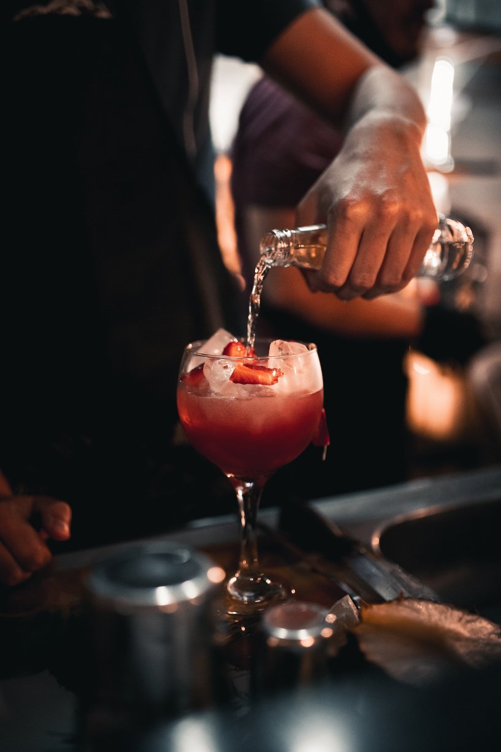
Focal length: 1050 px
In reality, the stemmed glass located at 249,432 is 9.1 centimetres wide.
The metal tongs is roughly 3.3 centimetres across.
